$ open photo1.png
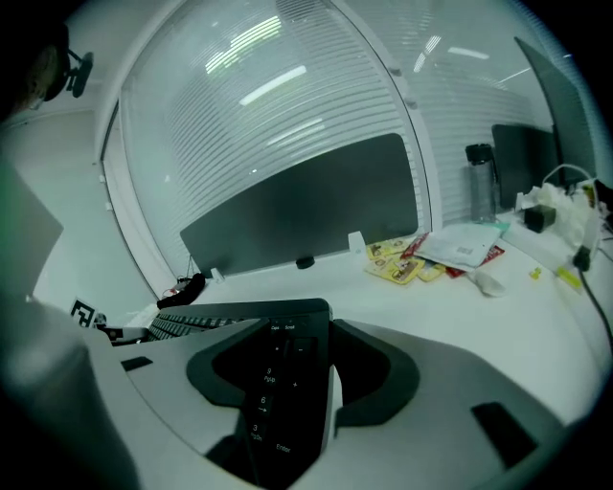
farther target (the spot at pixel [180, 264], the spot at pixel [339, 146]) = The spot at pixel [180, 264].
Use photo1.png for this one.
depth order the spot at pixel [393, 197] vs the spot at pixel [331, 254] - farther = The spot at pixel [331, 254].
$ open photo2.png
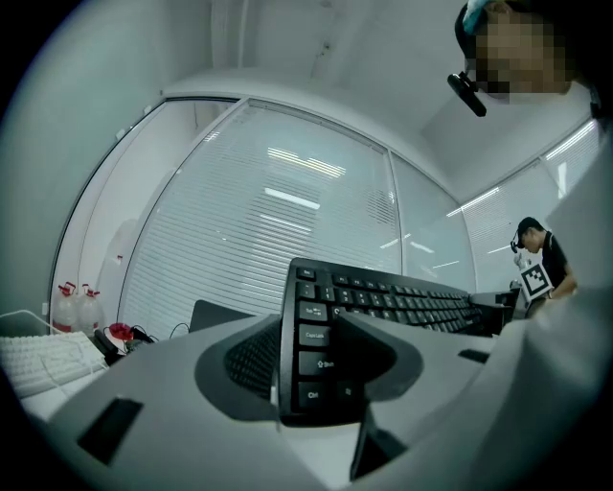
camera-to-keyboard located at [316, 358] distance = 9.5 centimetres.
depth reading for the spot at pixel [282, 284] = 48.2 centimetres.
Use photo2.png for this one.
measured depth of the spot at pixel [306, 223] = 58.5 centimetres.
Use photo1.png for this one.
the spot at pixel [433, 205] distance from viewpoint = 27.1 centimetres.
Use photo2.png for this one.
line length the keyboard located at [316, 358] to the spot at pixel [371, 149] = 130.6 centimetres.
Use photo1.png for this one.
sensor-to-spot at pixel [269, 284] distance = 36.9 centimetres.
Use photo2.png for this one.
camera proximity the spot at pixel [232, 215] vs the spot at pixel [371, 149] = The spot at pixel [232, 215].
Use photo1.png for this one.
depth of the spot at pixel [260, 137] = 30.5 centimetres.
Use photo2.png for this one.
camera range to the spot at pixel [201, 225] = 46.0 centimetres.
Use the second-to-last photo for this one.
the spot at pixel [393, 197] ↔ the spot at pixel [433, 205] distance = 11.4 centimetres.
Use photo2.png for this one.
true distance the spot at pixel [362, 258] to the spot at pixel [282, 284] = 35.9 centimetres.
